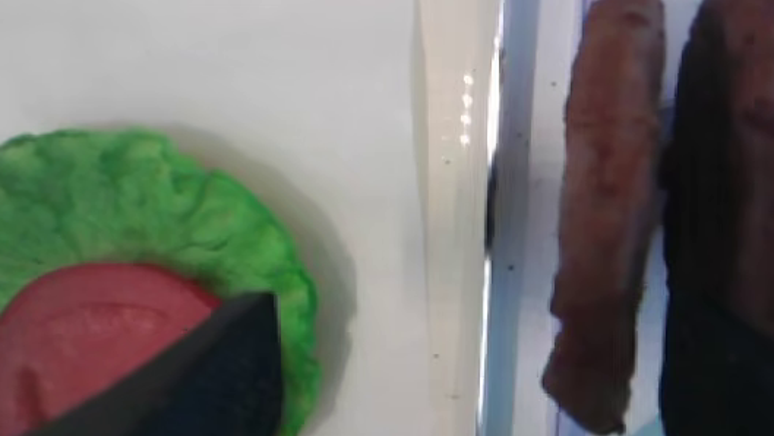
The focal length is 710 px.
- Would you say the outer patty at column 768, row 126 is left or right of the gripper?
= right
